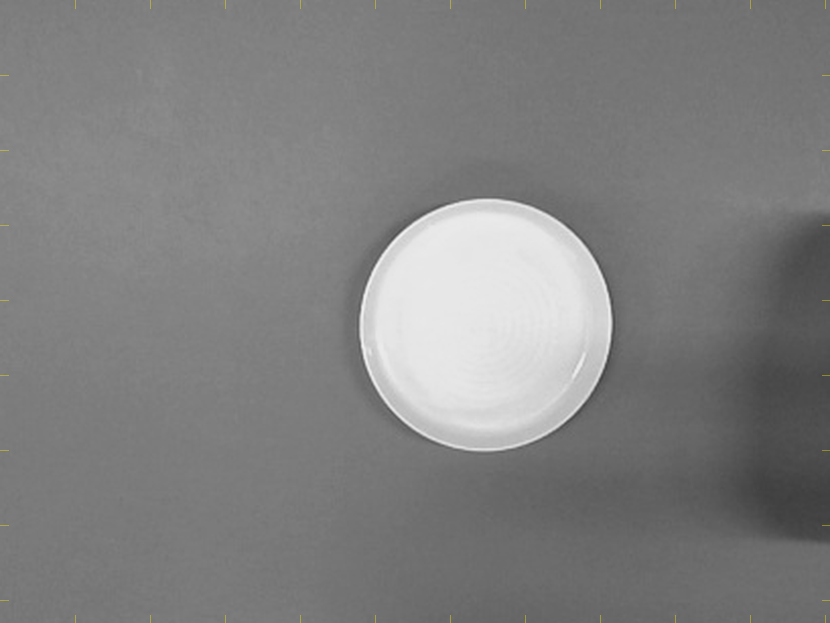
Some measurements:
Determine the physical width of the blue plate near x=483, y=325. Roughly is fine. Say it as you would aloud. One hundred eighty-eight millimetres
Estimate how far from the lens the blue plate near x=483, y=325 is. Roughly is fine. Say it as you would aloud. Five hundred ninety-four millimetres
